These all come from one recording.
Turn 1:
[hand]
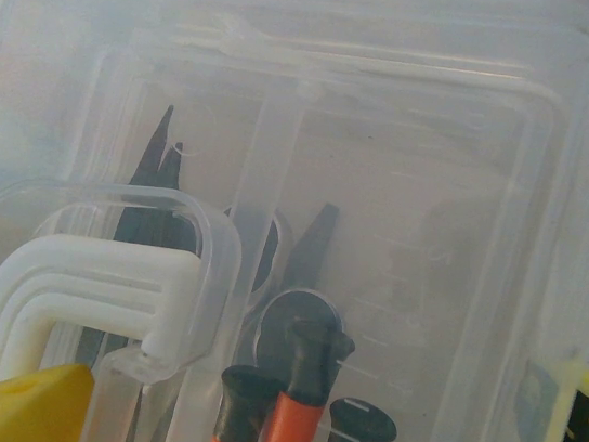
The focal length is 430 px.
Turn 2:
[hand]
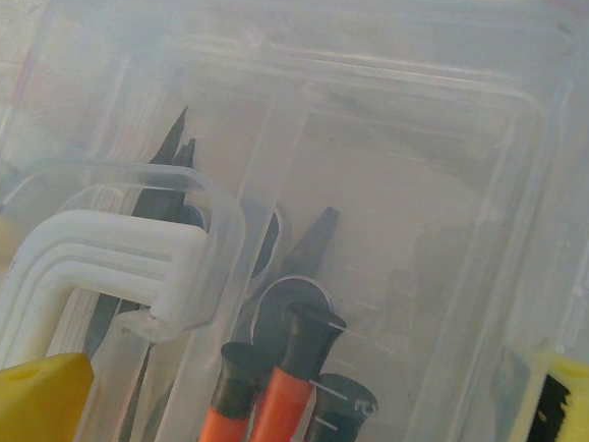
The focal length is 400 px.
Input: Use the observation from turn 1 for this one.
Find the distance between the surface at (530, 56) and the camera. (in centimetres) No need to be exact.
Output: 19 cm.
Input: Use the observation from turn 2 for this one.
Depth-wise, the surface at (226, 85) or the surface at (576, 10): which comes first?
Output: The surface at (576, 10).
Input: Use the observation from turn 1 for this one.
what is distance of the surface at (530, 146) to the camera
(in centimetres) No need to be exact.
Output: 19 cm.
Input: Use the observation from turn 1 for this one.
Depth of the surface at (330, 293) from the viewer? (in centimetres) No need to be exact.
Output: 21 cm.
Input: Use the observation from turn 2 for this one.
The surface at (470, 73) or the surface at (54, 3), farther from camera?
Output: The surface at (54, 3).
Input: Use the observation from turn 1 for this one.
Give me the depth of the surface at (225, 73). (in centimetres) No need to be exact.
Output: 25 cm.
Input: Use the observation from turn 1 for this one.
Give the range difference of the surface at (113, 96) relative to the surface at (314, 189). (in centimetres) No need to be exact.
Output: 5 cm.
